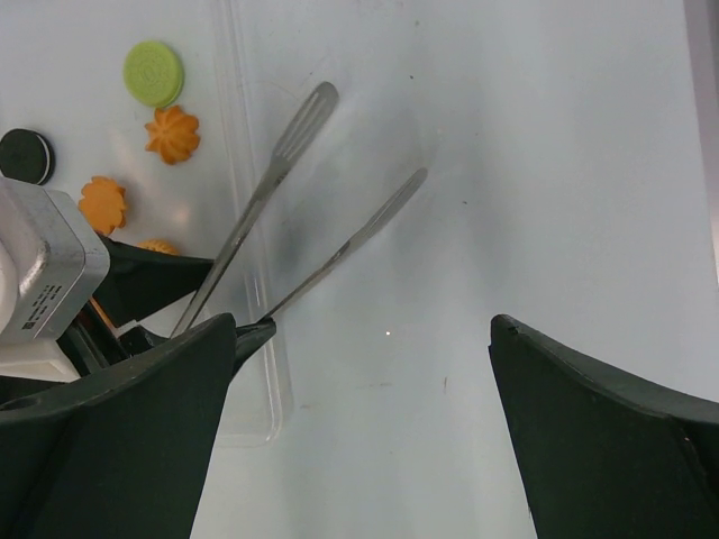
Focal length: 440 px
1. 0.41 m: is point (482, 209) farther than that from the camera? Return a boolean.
false
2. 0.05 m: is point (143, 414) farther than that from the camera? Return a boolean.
true
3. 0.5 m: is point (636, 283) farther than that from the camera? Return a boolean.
false
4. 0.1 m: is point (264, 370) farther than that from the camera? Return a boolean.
true
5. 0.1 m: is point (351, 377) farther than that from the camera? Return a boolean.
true
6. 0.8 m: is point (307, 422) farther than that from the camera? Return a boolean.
false
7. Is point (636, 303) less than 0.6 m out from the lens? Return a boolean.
true
